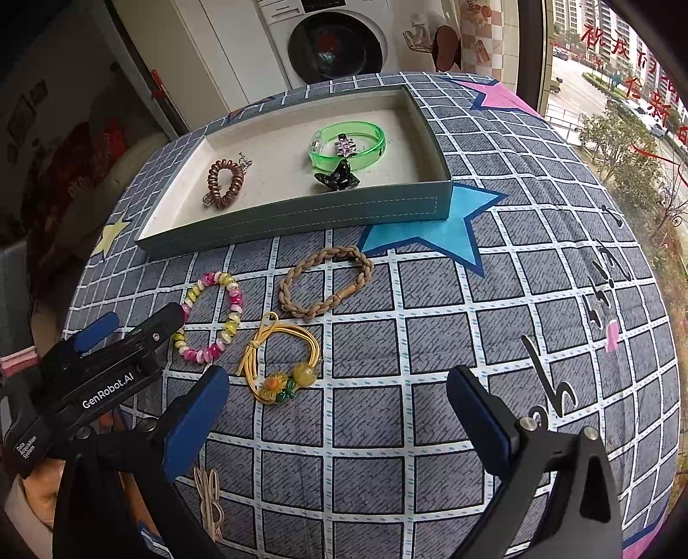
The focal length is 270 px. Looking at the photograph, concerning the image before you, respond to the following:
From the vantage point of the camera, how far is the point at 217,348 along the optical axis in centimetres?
16.7

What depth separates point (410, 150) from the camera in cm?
22.1

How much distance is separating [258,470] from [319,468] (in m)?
0.038

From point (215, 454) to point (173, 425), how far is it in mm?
98

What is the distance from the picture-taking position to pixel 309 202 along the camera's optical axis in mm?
171

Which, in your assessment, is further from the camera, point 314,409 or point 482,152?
point 482,152

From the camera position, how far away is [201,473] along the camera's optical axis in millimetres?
130

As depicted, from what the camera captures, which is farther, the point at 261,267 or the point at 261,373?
the point at 261,267

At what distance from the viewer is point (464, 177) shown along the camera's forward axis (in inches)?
7.65

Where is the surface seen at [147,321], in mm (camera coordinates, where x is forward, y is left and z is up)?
(137, 121, -18)

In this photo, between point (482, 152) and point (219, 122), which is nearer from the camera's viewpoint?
point (482, 152)

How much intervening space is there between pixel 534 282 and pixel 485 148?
0.156 meters

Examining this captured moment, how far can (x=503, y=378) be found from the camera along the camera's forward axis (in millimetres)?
121

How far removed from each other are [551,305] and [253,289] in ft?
0.683

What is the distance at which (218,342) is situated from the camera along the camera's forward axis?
165mm

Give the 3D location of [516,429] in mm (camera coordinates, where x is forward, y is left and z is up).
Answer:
(60, -56, -42)

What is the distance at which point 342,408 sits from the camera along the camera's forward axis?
13.6 cm
